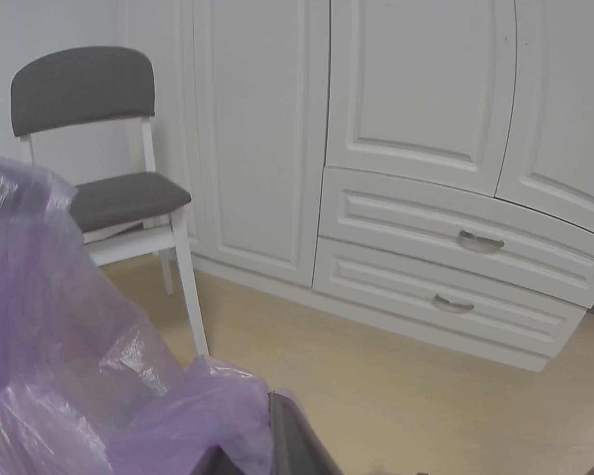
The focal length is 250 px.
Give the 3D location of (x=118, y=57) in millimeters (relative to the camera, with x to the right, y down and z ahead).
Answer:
(-439, -491, 477)

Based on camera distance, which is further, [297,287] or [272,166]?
[297,287]

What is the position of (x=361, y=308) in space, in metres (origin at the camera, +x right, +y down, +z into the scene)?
(0.197, 0.208, 0.731)

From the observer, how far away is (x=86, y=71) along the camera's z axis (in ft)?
1.427

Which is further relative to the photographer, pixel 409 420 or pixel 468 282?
pixel 468 282

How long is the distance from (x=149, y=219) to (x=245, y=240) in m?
0.441

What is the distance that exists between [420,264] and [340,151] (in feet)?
1.117

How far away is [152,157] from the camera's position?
0.623 metres

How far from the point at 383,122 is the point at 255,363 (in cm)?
65.1

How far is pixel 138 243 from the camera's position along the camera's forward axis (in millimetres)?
360

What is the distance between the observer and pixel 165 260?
78.1 cm

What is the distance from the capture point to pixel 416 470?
0.346 metres

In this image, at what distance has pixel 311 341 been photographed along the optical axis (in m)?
0.670

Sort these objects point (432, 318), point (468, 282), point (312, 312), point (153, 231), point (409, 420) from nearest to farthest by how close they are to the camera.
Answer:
point (153, 231) < point (409, 420) < point (468, 282) < point (432, 318) < point (312, 312)

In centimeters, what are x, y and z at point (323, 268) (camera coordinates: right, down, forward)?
(7.8, 8.8, 72.6)

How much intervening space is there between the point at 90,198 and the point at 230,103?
1.483ft

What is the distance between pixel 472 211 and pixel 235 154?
62.5cm

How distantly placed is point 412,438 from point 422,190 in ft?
1.776

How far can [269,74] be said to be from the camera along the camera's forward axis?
57.6 cm

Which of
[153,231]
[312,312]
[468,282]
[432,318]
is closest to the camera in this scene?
[153,231]

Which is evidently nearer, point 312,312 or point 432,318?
point 432,318

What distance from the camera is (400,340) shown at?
0.690 meters

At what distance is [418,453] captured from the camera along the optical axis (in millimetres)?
381
